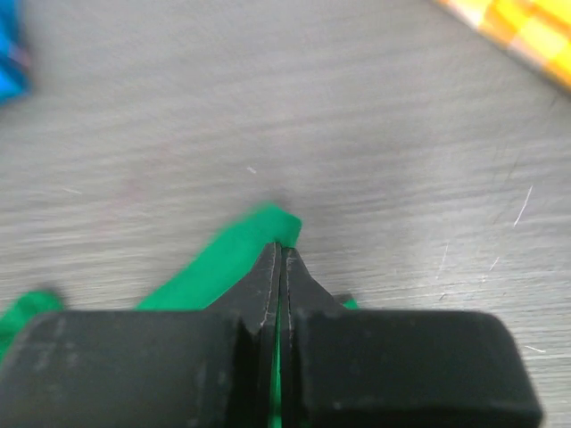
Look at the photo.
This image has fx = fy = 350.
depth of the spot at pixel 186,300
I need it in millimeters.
259
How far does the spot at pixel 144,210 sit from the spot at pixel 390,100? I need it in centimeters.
20.4
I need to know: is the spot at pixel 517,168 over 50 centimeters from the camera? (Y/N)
N
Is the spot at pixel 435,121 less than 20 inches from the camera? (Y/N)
Y
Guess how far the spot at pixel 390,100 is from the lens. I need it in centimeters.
24.9
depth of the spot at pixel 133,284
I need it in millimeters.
275
